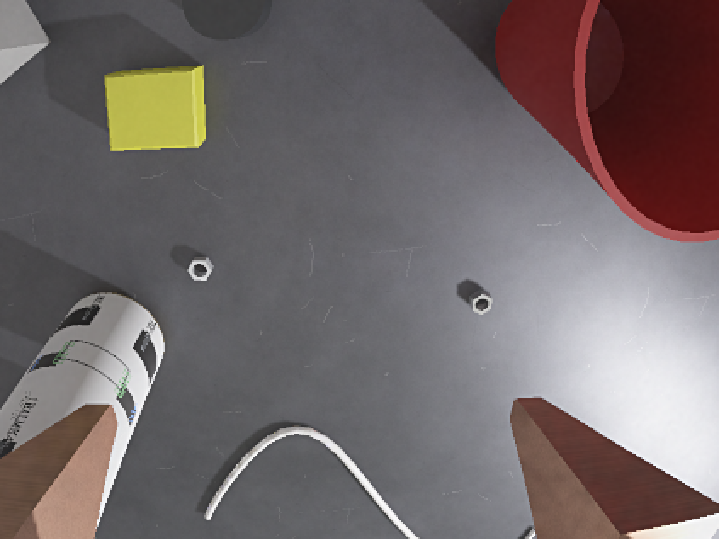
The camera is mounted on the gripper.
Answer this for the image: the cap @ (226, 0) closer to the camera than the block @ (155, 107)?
yes
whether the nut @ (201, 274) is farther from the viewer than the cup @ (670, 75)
yes
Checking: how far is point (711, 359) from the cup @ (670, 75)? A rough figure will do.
approximately 194mm
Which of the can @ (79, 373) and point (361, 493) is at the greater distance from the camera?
point (361, 493)
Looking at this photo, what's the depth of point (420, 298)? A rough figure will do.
approximately 256mm
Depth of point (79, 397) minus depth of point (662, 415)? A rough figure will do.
approximately -130mm
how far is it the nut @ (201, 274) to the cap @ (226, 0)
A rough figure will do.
approximately 124mm
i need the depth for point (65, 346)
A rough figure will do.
approximately 195mm
